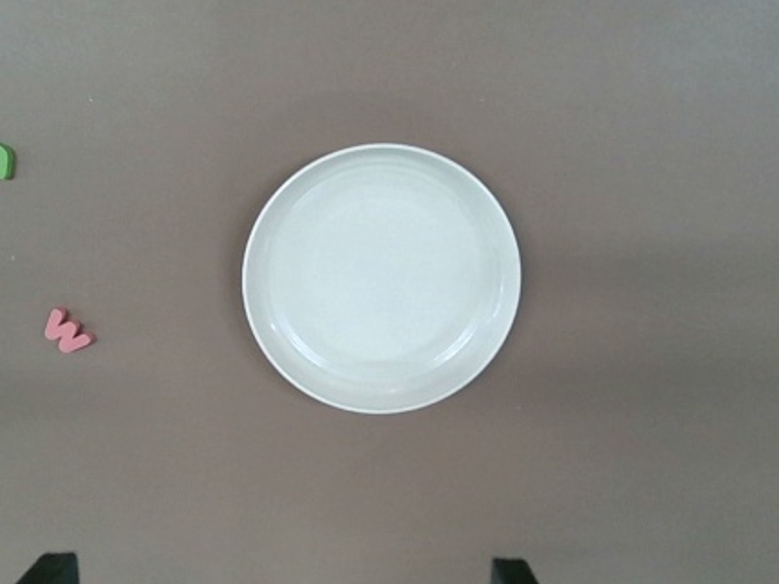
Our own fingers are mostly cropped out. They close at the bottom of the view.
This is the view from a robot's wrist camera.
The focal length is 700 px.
- Distance between end-effector fingertips and the beige plate at (382, 279)?
- 37.0cm
